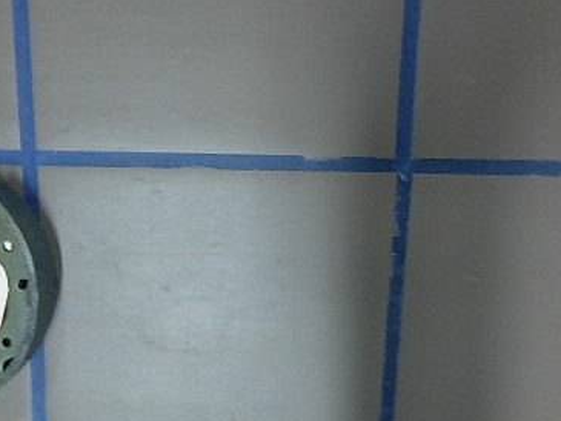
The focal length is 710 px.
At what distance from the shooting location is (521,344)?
0.472 meters

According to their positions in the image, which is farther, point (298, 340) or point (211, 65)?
point (298, 340)

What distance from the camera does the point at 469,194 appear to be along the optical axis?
1.497ft

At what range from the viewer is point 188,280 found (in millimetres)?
470

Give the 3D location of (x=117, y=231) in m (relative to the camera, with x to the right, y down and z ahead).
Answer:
(-0.106, 0.014, 0.466)

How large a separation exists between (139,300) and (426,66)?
0.238 metres

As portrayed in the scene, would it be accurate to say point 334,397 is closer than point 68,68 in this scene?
No

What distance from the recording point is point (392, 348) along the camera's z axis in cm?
47.5

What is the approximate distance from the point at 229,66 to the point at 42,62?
11.7cm

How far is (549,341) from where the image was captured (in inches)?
18.57

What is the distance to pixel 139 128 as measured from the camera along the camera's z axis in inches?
17.88

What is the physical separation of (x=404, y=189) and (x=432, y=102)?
0.057m

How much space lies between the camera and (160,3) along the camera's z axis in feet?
1.446

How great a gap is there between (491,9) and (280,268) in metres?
0.206

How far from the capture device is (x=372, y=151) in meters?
0.453

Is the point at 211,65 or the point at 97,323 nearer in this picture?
the point at 211,65

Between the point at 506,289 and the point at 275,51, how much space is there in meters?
0.214

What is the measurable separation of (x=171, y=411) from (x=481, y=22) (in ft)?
1.064

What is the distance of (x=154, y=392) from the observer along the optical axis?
485 mm

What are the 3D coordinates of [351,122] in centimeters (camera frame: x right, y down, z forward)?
(4.4, -5.5, 45.0)

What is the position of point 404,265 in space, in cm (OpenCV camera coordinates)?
(8.1, 3.6, 46.5)
